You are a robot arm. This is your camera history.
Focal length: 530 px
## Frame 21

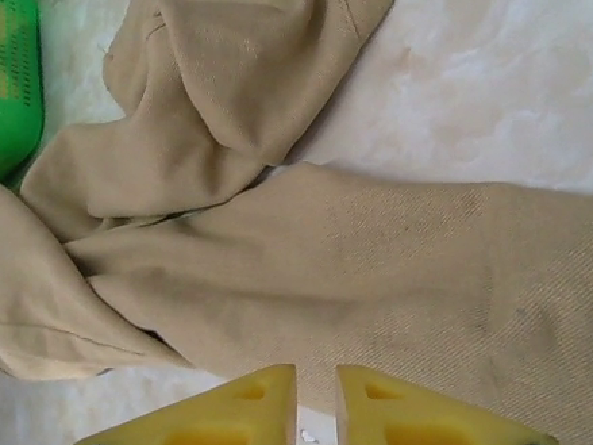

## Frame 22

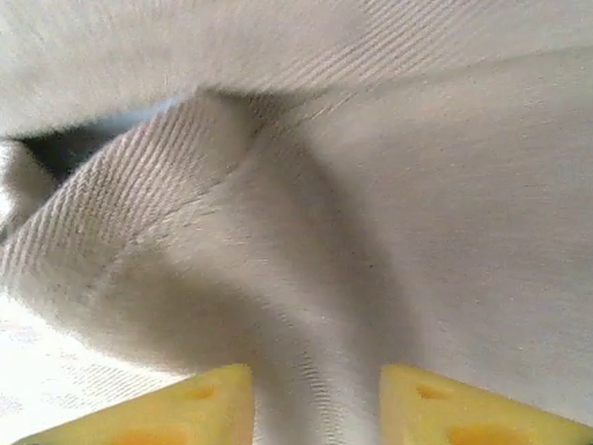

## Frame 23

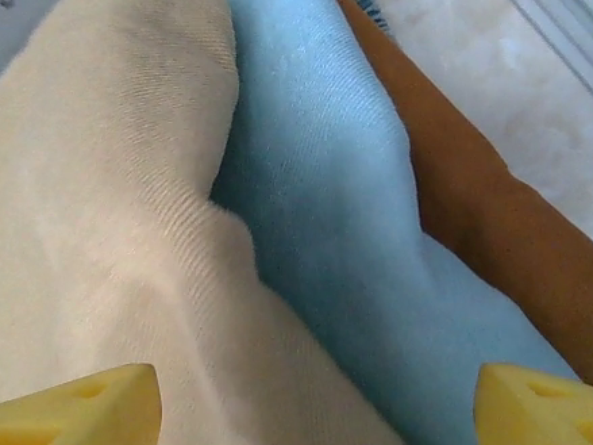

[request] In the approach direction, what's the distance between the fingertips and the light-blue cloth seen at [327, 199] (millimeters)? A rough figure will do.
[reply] 71 mm.
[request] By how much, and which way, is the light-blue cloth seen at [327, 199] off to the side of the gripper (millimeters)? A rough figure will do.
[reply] Right: 4 mm.
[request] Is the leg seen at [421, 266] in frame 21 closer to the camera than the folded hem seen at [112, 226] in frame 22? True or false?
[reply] False.
